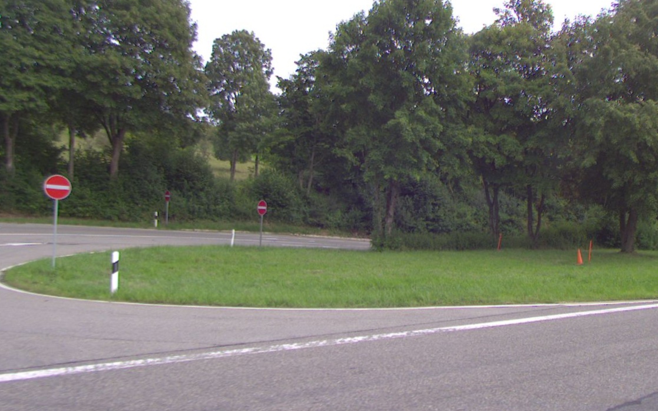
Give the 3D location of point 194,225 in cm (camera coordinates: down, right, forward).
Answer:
(140, -943, 4240)

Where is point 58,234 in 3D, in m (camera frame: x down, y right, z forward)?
(1.44, -13.50, 30.63)

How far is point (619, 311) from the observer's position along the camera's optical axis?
424 inches

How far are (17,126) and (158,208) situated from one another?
32.9 ft

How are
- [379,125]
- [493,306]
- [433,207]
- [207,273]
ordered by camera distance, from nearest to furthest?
[493,306] < [207,273] < [379,125] < [433,207]

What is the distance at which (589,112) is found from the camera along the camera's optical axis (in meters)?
28.2

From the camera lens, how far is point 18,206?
38.1 metres

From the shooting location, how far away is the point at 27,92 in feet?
114

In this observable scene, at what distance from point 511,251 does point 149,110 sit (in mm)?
24474

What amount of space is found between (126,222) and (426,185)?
92.5ft

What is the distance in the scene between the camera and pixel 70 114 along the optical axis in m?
40.7

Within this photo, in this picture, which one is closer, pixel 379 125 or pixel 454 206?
pixel 379 125

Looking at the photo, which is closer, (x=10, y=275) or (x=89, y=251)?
(x=10, y=275)

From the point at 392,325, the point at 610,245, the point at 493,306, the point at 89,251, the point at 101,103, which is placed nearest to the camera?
the point at 392,325

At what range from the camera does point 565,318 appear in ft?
32.2

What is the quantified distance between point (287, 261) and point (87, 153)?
24.6 m

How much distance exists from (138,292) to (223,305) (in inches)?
95.0

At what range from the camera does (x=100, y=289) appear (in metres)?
14.4

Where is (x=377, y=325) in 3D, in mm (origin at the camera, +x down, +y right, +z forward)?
(1834, 776, 9119)

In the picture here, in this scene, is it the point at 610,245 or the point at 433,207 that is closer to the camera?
the point at 610,245

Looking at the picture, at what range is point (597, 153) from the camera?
1105 inches

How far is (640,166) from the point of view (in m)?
27.4

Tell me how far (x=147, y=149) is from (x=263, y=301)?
3356 cm
